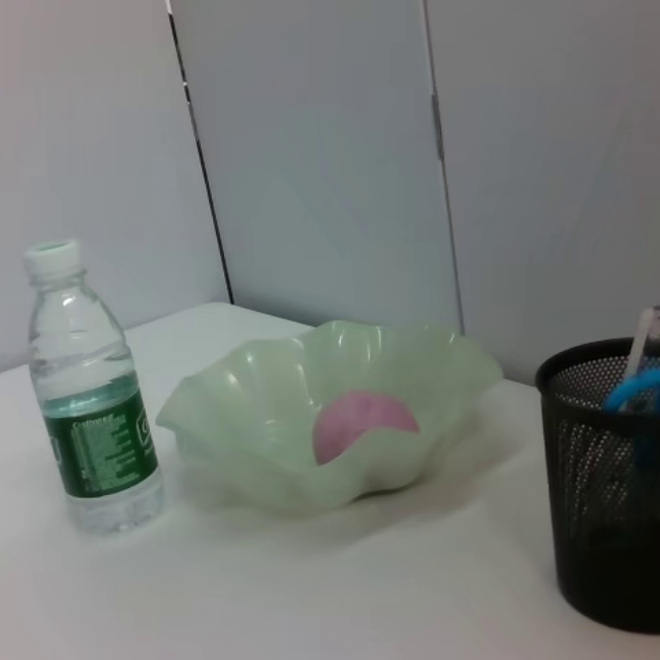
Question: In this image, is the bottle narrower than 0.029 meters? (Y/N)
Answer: N

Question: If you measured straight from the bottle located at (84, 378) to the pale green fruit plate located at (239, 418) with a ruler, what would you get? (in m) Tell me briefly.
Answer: Estimated: 0.136 meters.

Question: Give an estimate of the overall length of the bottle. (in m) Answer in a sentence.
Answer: My estimate is 0.178 meters.

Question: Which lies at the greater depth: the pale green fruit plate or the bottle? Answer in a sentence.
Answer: The pale green fruit plate, it's more distant.

